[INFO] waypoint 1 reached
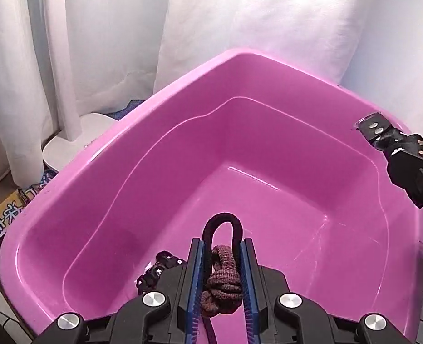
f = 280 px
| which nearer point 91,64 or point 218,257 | point 218,257 |
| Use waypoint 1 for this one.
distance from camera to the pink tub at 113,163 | 20.1 cm |
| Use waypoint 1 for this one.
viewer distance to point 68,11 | 26.9 cm |
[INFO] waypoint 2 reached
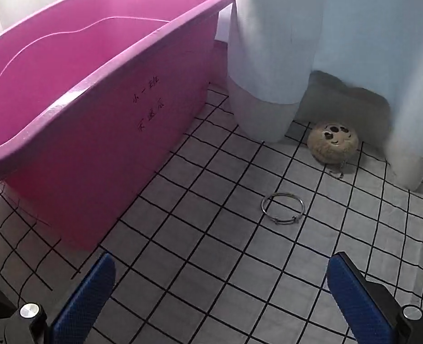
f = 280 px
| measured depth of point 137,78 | 21.5 cm |
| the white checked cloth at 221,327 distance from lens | 23.6 cm |
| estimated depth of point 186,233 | 29.8 cm |
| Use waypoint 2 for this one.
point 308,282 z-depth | 26.3 cm |
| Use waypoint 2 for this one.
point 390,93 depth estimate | 32.0 cm |
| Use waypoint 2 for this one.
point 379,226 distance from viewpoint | 30.2 cm |
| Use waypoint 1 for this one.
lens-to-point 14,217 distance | 32.4 cm |
